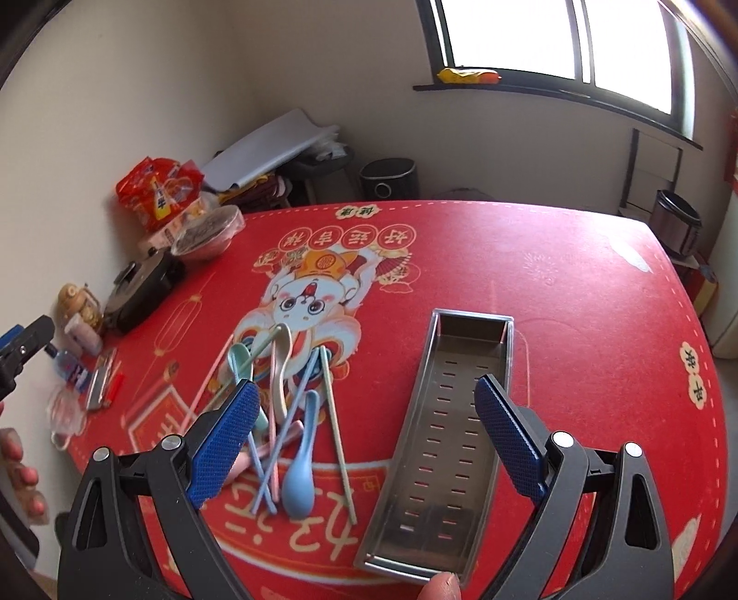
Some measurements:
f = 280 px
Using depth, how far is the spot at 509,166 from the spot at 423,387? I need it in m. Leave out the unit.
1.188
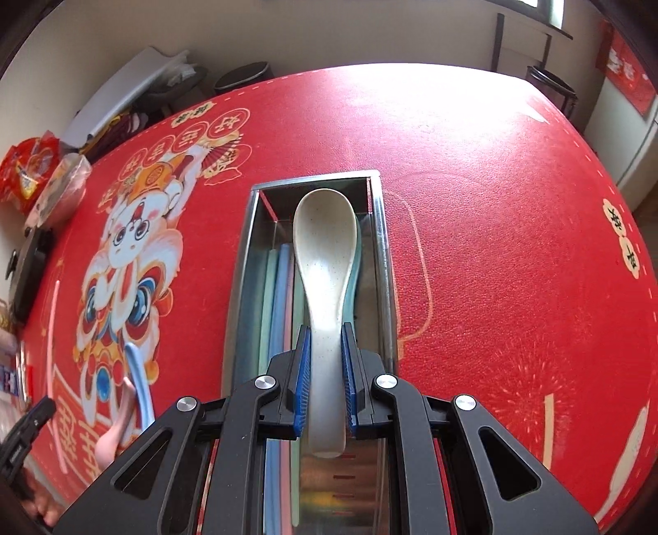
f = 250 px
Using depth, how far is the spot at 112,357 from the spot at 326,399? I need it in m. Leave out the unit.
0.244
